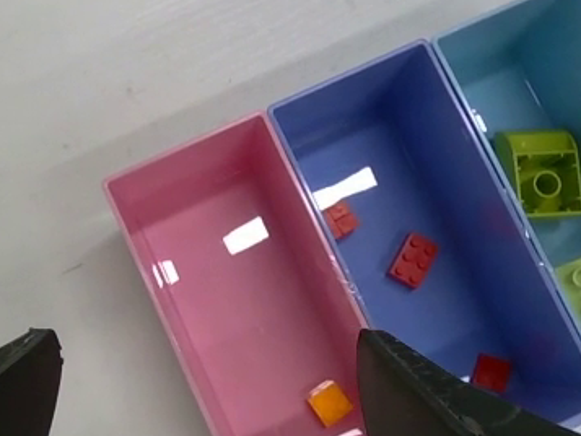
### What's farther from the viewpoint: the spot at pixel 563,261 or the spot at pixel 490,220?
The spot at pixel 563,261

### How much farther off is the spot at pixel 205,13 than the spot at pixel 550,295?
8.7cm

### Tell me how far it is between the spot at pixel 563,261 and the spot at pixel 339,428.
14.1cm

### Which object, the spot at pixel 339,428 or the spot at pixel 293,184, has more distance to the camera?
The spot at pixel 339,428

